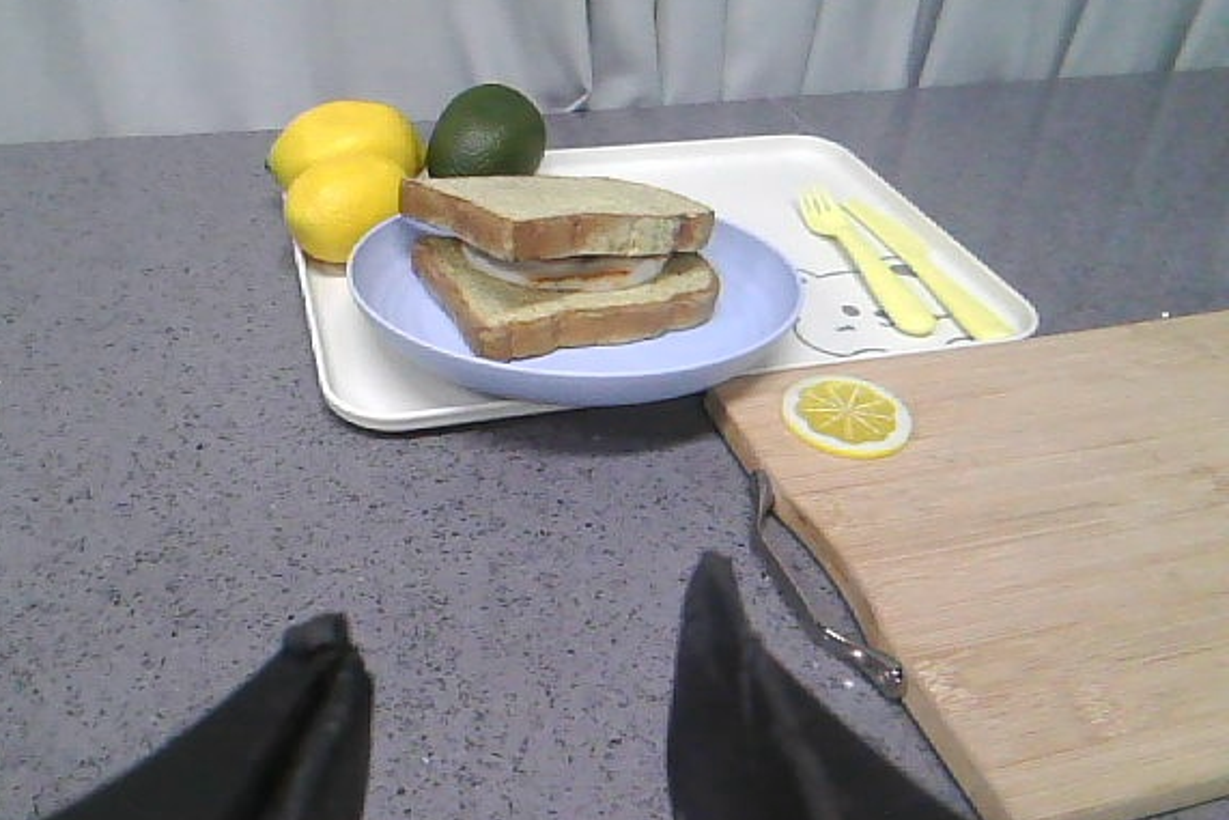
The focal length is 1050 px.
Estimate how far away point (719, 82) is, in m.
0.819
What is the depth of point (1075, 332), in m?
0.580
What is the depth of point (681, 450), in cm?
48.2
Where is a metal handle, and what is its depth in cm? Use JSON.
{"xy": [849, 644], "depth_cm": 38.4}
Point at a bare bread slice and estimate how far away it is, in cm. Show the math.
Location: (552, 207)
Opposite edges: (418, 220), (713, 215)
Span in the image = sqrt((713 - 418)^2 + (220 - 215)^2) = 295 px
Physical span ≈ 14.6 cm
Depth = focal length * physical span / span in the image = 1050 * 14.6 / 295 = 52.0 cm
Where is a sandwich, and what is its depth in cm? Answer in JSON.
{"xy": [562, 252], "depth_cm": 47.9}
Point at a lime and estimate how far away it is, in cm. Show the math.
Location: (487, 130)
Opposite edges: (432, 131), (546, 127)
Span in the image = sqrt((546 - 432)^2 + (131 - 127)^2) = 114 px
Physical span ≈ 6.8 cm
Depth = focal length * physical span / span in the image = 1050 * 6.8 / 114 = 62.6 cm
